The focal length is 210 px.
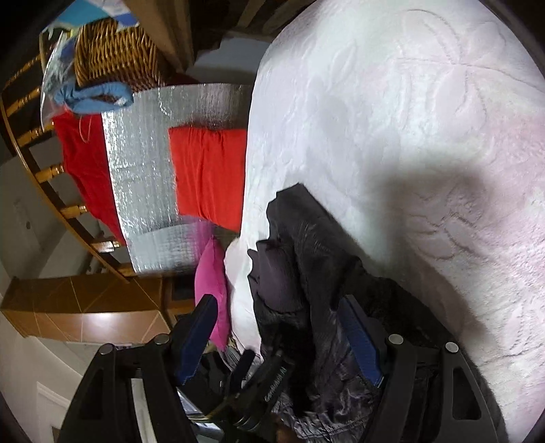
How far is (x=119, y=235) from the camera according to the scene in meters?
0.860

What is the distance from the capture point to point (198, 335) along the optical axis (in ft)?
0.270

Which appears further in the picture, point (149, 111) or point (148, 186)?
point (148, 186)

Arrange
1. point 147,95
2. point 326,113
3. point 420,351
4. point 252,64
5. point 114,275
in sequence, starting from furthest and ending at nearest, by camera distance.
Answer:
point 114,275 > point 252,64 > point 147,95 > point 326,113 > point 420,351

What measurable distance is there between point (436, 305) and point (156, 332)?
4.547ft

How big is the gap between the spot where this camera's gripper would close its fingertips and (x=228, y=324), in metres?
0.781

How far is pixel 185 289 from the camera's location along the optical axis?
109.6cm

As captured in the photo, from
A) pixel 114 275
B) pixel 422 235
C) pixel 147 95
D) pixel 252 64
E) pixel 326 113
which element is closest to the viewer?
pixel 422 235

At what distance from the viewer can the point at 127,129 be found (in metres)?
0.590

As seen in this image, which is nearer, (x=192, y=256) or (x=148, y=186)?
(x=148, y=186)

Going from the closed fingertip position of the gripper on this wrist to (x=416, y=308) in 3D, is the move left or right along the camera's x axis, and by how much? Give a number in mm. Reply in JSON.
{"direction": "right", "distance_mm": 89}

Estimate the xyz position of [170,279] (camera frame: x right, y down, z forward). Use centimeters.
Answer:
(-63.0, 24.0, 111.3)

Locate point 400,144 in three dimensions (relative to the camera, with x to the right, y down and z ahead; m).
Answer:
(0.091, -0.070, 0.123)

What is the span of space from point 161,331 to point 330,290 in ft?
4.230

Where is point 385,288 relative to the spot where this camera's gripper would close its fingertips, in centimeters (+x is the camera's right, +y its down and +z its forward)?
(7.4, -0.2, 0.0)

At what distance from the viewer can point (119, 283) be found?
3.402 ft

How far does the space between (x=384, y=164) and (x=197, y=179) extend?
0.723 m

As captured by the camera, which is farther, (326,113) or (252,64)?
(252,64)

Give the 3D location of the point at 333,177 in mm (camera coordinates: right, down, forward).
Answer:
(60, -65, 208)

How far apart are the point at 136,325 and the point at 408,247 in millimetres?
1367

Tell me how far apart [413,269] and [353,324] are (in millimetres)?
77

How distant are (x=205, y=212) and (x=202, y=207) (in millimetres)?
31

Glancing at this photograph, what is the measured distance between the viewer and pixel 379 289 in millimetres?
131

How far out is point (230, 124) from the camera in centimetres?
73.3

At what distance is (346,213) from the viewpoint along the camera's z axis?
19.8 cm

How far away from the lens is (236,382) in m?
0.205

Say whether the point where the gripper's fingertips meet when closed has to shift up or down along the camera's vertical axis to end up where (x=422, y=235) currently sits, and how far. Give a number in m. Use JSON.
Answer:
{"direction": "up", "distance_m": 0.039}
